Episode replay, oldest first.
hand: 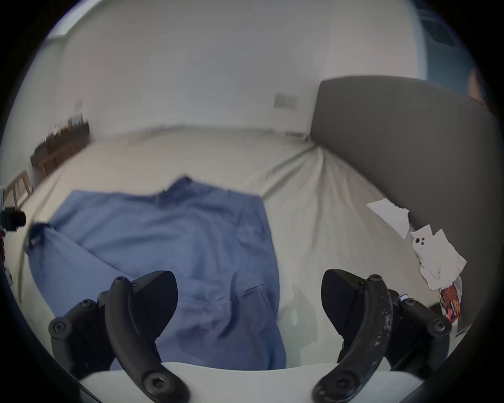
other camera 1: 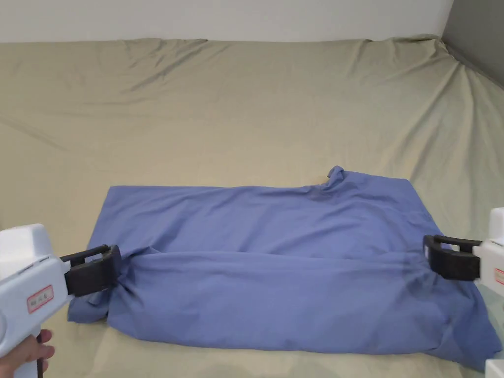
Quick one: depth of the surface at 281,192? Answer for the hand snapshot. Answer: 36.0 centimetres
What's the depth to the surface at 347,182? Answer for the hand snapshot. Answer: 46.7 centimetres
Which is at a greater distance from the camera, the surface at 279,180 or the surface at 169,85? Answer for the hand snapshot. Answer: the surface at 169,85
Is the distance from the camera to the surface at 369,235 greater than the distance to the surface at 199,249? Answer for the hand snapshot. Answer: yes
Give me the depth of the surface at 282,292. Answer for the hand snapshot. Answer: 17.2 centimetres
